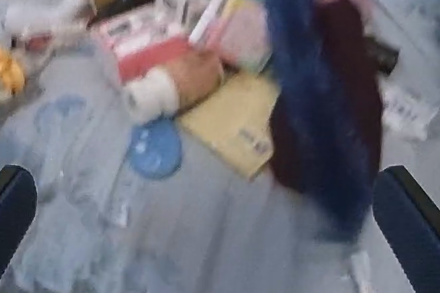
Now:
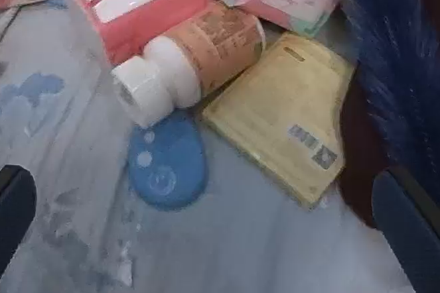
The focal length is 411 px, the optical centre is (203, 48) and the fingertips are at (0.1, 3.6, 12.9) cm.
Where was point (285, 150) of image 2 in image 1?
[234, 143]
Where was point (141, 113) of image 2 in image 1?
[140, 115]
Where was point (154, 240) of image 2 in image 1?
[143, 199]
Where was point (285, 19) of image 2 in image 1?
[236, 60]
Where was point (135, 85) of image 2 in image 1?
[138, 96]
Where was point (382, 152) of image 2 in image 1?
[296, 146]
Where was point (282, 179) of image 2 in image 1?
[231, 162]
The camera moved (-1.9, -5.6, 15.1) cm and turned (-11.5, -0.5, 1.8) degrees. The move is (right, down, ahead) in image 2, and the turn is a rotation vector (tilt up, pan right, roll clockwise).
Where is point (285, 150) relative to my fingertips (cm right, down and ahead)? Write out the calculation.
Same point in image 1: (234, 143)
Lens distortion: small
Without the rotation = (234, 143) rotated by (11.5, 0.5, -1.8) degrees = (238, 58)
Shift in y = 58 - 150 = -92 px
Pixels from centre = 58 - 48 = 10 px
Depth = (focal length · move down - pixels from centre · move ahead) / shift = (411 · (-5.6) - 10 · 15.1) / (-92) = (-2301.6 - 151) / (-92) = -2452.6 / (-92) = 26.7 cm
Right of the camera ≈ 5.5 cm
Down from the camera ≈ 6.9 cm
Offset = (right, down, depth) - fingertips = (5.5, 6.9, 26.7) - (0.1, 3.6, 12.9) = (5.4, 3.3, 13.8) cm
Would the fingertips close on that exact spot? no
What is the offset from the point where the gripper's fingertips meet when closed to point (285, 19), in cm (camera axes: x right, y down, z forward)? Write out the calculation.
Same point in image 1: (236, 60)
Lens distortion: small
Without the rotation = (236, 60) rotated by (11.5, 0.5, -1.8) degrees = (239, -24)
Shift in x = 239 - 285 = -46 px
Pixels from centre = 239 - 203 = 36 px
Depth = (focal length · move right - pixels from centre · move ahead) / shift = (411 · (-1.9) - 36 · 15.1) / (-46) = (-780.9 - 543.6) / (-46) = -1324.5 / (-46) = 28.8 cm
Right of the camera = (x - centre x) · depth / focal length = (285 - 203) · 28.8 / 411 = 5.7 cm
Down from the camera = (y - centre y) · depth / focal length = (19 - 48) · 28.8 / 411 = -2.0 cm
Offset = (right, down, depth) - fingertips = (5.7, -2.0, 28.8) - (0.1, 3.6, 12.9) = (5.6, -5.6, 15.9) cm
Would the fingertips close on that exact spot? no
